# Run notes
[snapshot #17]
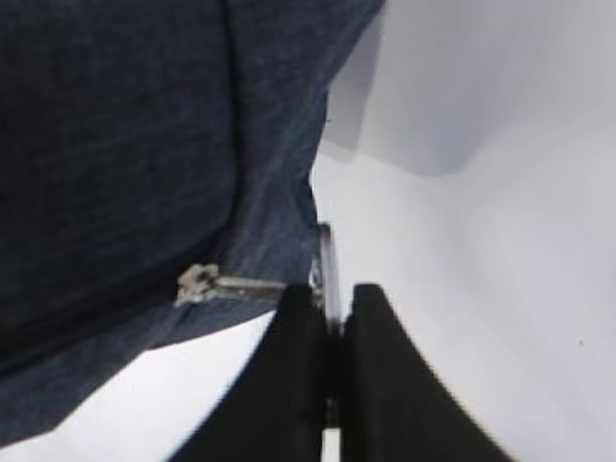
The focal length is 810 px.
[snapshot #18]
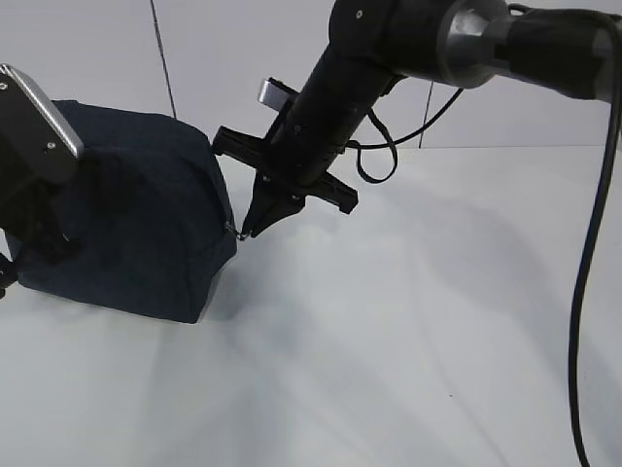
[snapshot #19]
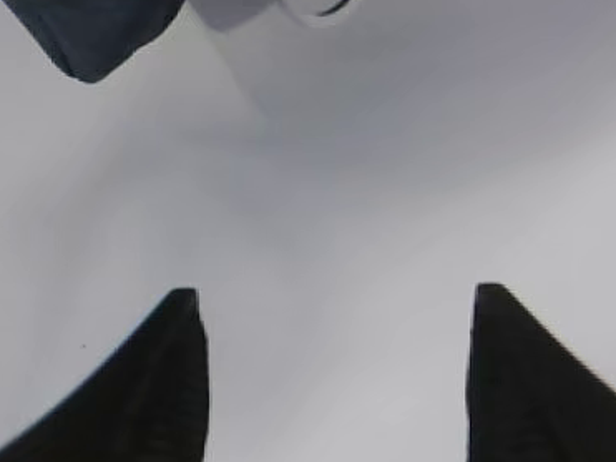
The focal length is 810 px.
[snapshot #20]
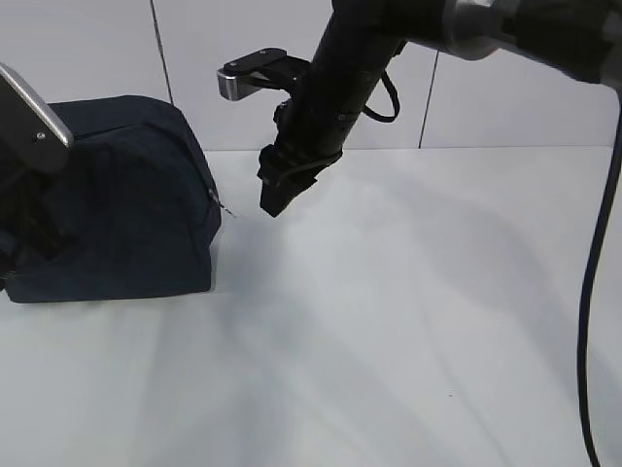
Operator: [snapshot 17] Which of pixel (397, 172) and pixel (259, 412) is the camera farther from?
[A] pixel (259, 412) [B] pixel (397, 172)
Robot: [B] pixel (397, 172)
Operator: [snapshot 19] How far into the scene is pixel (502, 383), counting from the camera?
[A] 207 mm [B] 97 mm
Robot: [B] 97 mm
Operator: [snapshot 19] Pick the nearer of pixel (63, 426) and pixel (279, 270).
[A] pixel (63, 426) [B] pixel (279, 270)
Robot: [A] pixel (63, 426)
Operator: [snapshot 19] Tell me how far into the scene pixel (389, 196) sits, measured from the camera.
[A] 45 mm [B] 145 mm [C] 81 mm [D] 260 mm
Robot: [D] 260 mm
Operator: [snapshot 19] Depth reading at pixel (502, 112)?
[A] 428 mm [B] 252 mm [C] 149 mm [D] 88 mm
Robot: [B] 252 mm
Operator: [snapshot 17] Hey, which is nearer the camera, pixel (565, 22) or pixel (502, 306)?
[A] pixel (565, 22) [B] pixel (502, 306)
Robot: [A] pixel (565, 22)
